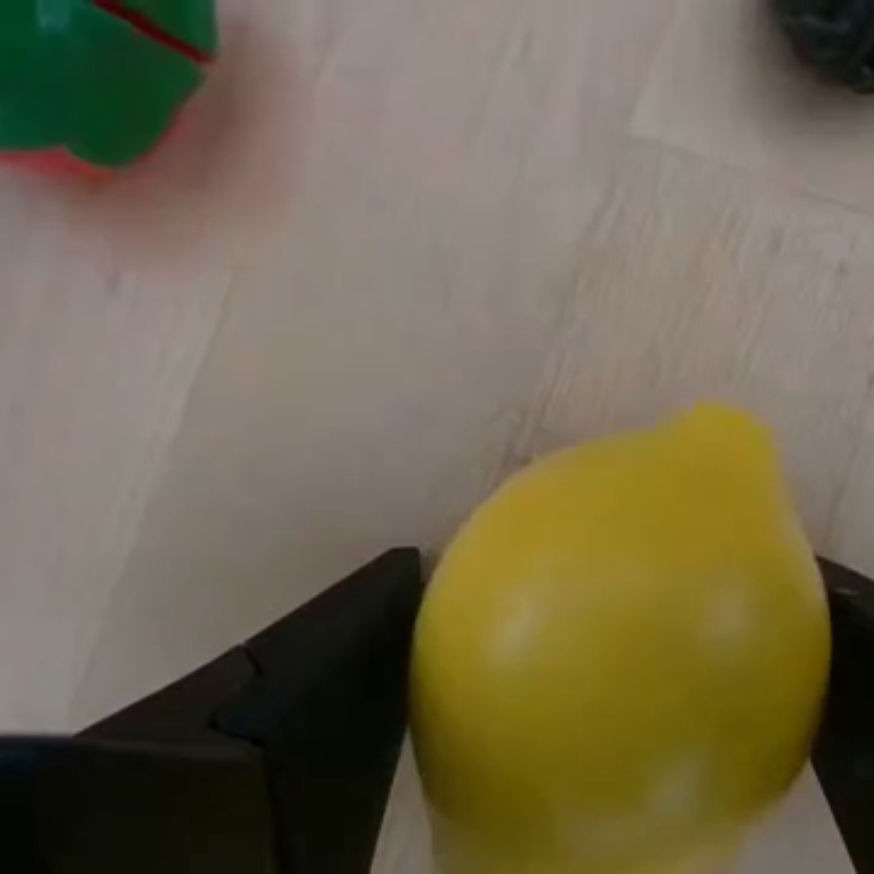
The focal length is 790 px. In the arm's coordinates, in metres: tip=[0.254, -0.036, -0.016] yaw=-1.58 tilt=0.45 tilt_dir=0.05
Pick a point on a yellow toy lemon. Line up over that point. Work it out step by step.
Yellow toy lemon: at (622, 634)
Where the gripper would land: (580, 581)
Error right in the picture ≈ 0.001 m
Error up in the picture ≈ -0.002 m
Picture right, in the arm's axes = (cos(yaw), sin(yaw)) = (cos(-1.58), sin(-1.58)) = (-0.009, -1.000)
Picture up, in the arm's axes = (-sin(yaw), cos(yaw)) = (1.000, -0.009)
Move = error right · picture right + error up · picture up = 0.001 · (-0.009, -1.000) + (-0.002) · (1.000, -0.009) = (-0.002, -0.001) m
Goal = tip + move = (0.254, -0.036) + (-0.002, -0.001) = (0.252, -0.037) m
Distance to move = √((-0.002)² + (-0.001)²) = 0.002 m
Lined up before moving (within 0.02 m)? 0.002 < 0.02, so yes
